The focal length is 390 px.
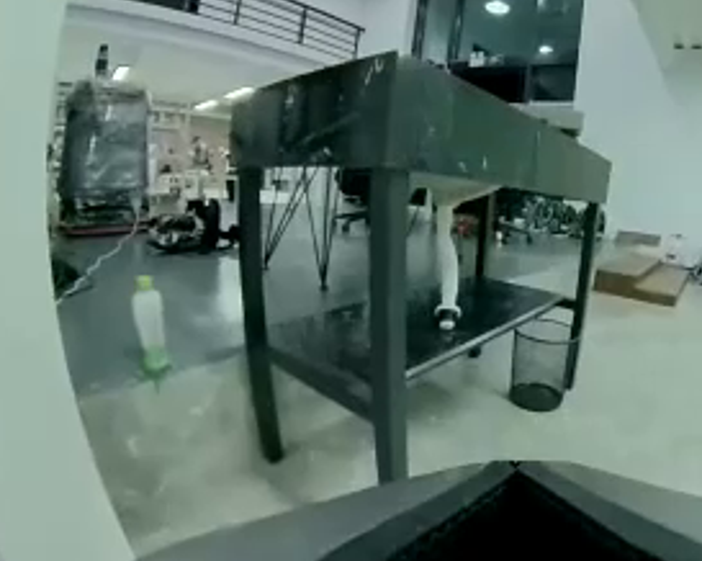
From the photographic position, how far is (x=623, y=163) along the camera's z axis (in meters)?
4.157

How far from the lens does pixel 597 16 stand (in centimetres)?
404.6

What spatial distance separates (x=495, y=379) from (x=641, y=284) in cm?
222.9

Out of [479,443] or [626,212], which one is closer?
[479,443]

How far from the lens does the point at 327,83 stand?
0.589 meters

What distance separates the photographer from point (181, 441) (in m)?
0.914

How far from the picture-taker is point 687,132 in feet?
11.232

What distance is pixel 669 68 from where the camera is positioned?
3444 millimetres

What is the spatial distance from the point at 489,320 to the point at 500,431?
1.235ft

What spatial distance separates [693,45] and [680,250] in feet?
8.965

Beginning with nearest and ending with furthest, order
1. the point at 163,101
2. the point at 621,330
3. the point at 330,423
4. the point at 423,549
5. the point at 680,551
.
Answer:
the point at 680,551, the point at 423,549, the point at 330,423, the point at 621,330, the point at 163,101

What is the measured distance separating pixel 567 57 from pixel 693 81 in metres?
1.836

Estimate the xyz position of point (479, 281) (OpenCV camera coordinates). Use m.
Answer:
(0.439, 0.005, 1.303)

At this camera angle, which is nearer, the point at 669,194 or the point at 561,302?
the point at 561,302

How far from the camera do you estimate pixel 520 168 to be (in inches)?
24.89

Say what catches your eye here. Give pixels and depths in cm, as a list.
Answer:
- dark metal table [407,129]: 47.1 cm

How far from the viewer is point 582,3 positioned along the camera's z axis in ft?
13.578

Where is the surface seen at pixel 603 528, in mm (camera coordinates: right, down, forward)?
(44, 49, 56)
